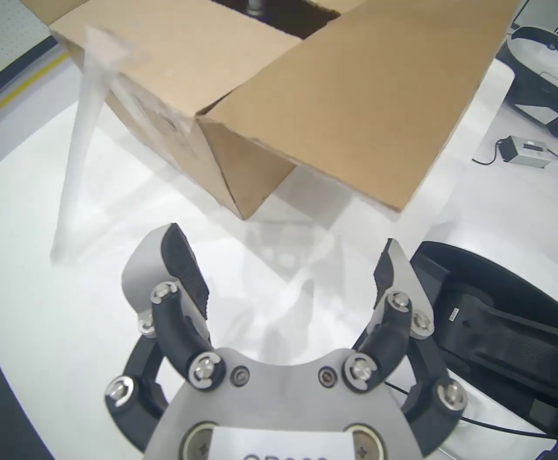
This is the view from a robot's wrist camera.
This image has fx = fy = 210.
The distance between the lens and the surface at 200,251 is 26.2 centimetres.
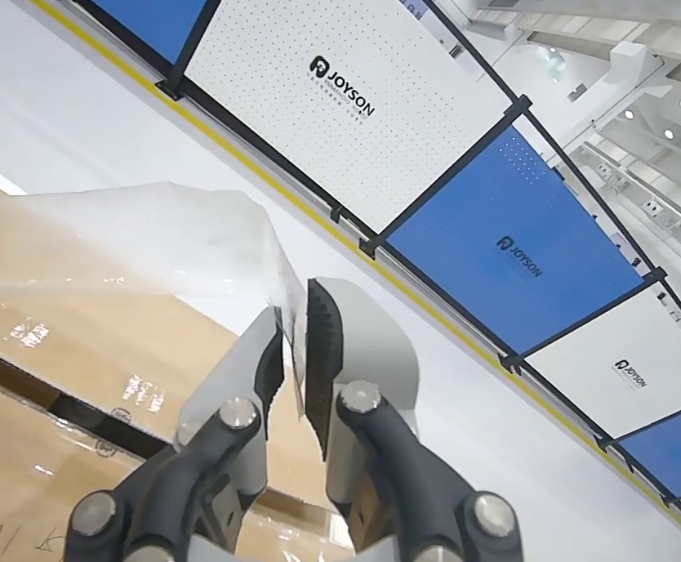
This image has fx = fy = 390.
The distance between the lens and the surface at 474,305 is 287.0 centimetres.
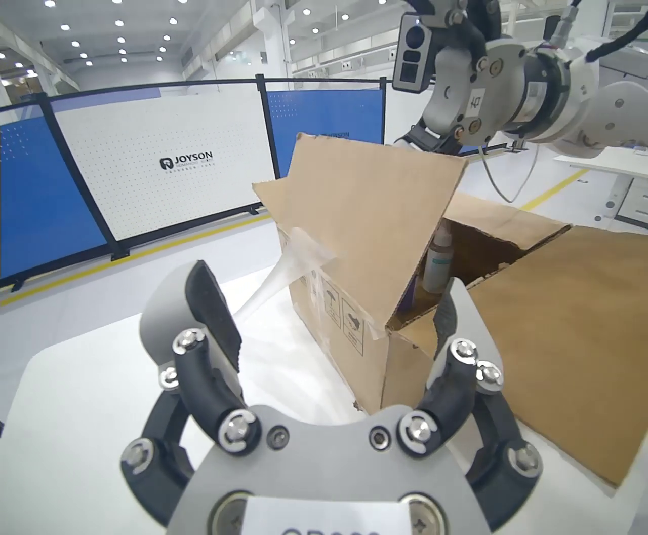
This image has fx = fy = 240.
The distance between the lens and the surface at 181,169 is 195.0 centimetres.
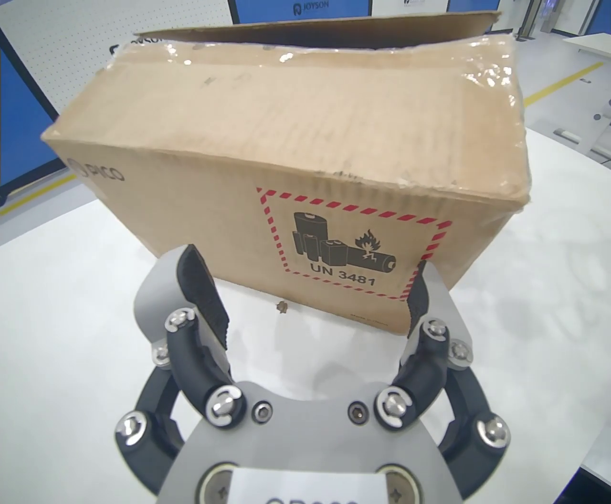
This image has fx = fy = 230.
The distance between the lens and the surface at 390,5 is 222.1 centimetres.
